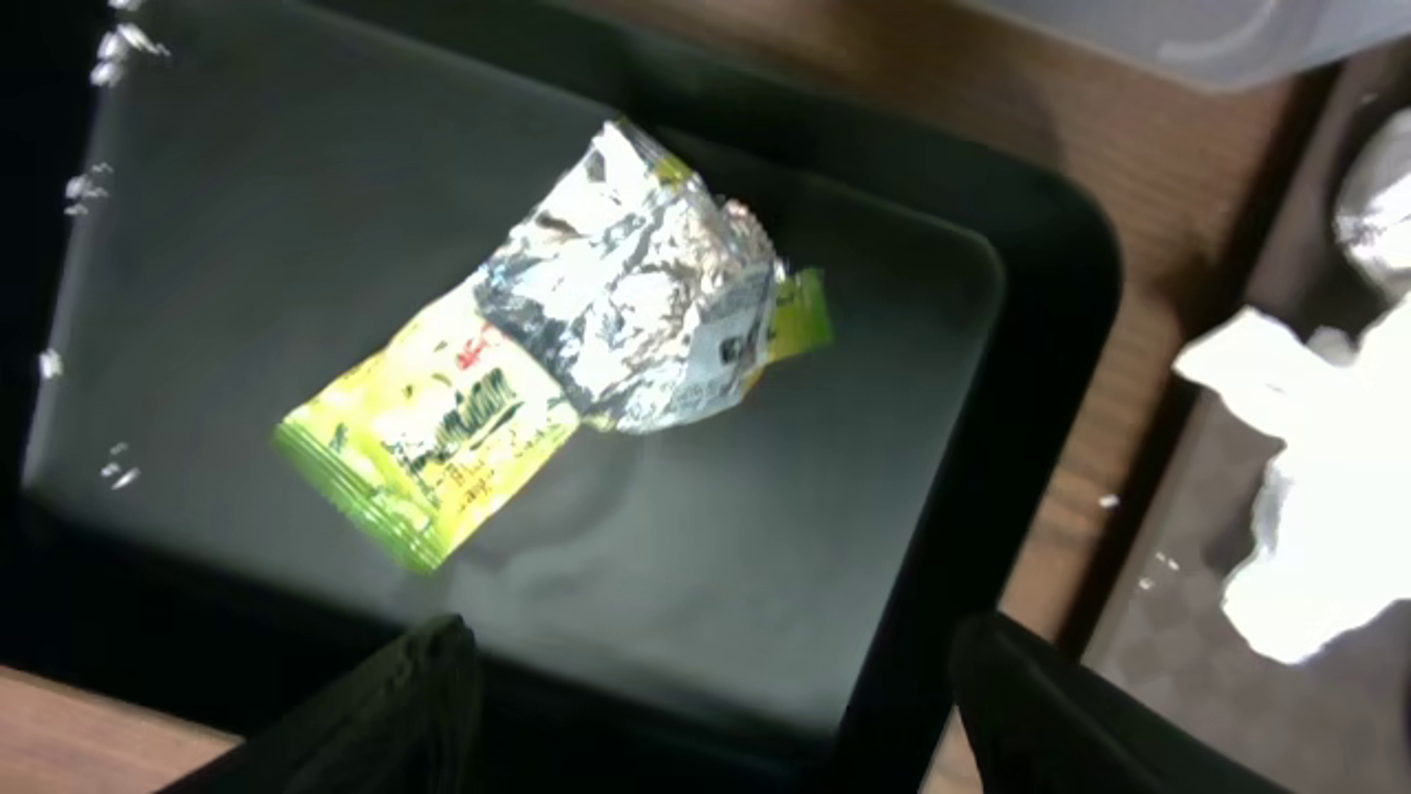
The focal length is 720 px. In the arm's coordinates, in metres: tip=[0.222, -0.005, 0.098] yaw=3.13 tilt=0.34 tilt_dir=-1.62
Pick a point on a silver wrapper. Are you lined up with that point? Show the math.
Silver wrapper: at (625, 285)
Spot straight below the gripper: (702, 476)
Offset right in the image ≈ -0.020 m
Offset up in the image ≈ 0.052 m
Image right, in the arm's axes = (cos(yaw), sin(yaw)) = (cos(3.13), sin(3.13)) = (-1.000, 0.012)
Image up, in the arm's axes = (-sin(yaw), cos(yaw)) = (-0.012, -1.000)
Move = offset right · image right + offset up · image up = -0.020 · (-1.000, 0.012) + 0.052 · (-0.012, -1.000) = (0.019, -0.052) m
New position = tip + move = (0.222, -0.005) + (0.019, -0.052) = (0.241, -0.057) m
Length of the move = √(0.019² + (-0.052)²) = 0.055 m
Lined up (within 0.02 m)? 0.055 ≥ 0.02, so no
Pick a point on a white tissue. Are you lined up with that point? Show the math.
White tissue: at (1326, 574)
Spot straight below the gripper: (702, 476)
Offset right in the image ≈ 0.163 m
Offset up in the image ≈ -0.022 m
Image right, in the arm's axes = (cos(yaw), sin(yaw)) = (cos(3.13), sin(3.13)) = (-1.000, 0.012)
Image up, in the arm's axes = (-sin(yaw), cos(yaw)) = (-0.012, -1.000)
Move = offset right · image right + offset up · image up = 0.163 · (-1.000, 0.012) + (-0.022) · (-0.012, -1.000) = (-0.163, 0.024) m
New position = tip + move = (0.222, -0.005) + (-0.163, 0.024) = (0.059, 0.019) m
Length of the move = √((-0.163)² + 0.024²) = 0.165 m
Lined up (within 0.02 m)? 0.165 ≥ 0.02, so no
